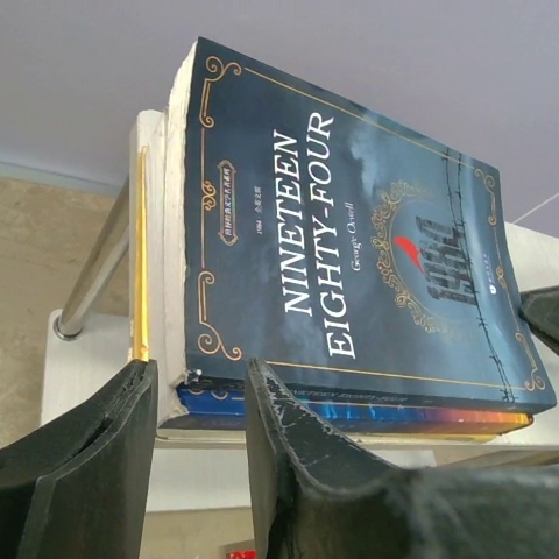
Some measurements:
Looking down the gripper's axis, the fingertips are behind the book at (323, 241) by 0.083 meters.
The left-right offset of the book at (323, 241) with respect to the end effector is 0.051 meters right.
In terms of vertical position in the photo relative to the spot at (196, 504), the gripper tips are further up.
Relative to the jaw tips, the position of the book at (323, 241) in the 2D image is higher.
